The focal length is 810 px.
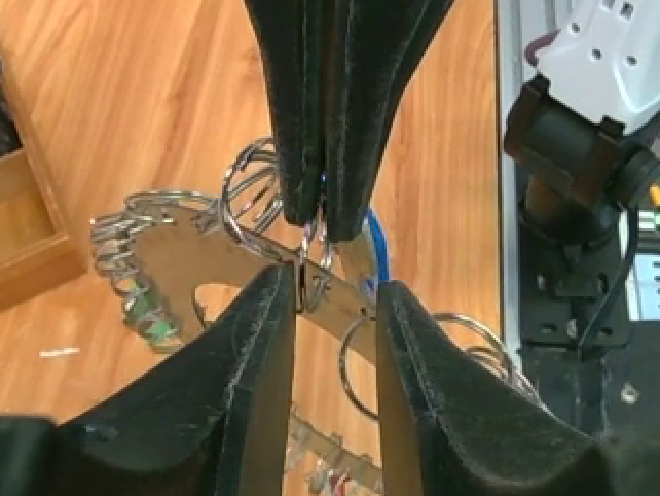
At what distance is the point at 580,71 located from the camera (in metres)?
0.428

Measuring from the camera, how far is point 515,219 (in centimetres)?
57.9

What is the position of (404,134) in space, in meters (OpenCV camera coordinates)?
(0.058, -0.089, 0.627)

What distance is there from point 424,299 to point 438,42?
243 millimetres

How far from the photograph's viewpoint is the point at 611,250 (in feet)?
1.819

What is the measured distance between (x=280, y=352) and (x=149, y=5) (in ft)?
2.156

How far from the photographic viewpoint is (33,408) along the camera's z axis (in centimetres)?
53.0

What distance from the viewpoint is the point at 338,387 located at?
0.526m

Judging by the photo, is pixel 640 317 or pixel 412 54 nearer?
pixel 412 54

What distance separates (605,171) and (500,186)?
153 millimetres

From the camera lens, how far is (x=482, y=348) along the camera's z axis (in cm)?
52.3

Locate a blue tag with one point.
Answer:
(377,248)

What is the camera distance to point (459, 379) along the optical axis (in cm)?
9.5

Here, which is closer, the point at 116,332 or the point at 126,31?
the point at 116,332

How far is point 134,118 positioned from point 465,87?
27.0 centimetres

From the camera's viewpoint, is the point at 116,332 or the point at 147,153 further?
the point at 147,153

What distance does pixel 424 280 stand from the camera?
561 millimetres

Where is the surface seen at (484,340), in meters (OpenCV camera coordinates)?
(0.101, 0.060, 0.532)
